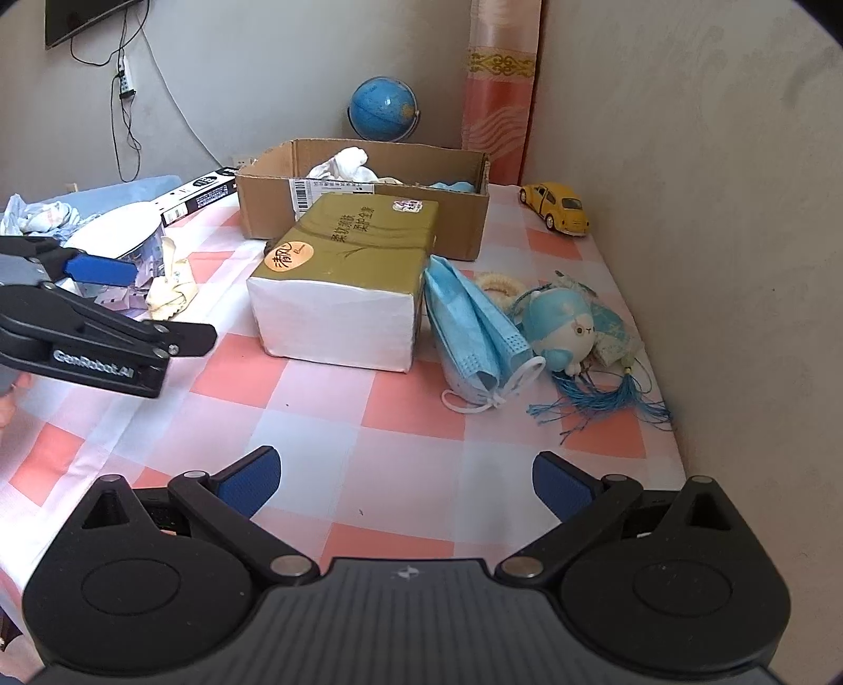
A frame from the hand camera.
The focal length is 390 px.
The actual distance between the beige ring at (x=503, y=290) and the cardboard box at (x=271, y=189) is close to 8.6 in.
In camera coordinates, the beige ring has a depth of 11.5 in.
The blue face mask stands 2.0 in high.
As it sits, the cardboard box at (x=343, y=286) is 2.4 in tall.
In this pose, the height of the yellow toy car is 1.5 in.
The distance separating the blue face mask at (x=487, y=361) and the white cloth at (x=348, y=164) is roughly 11.4 in.
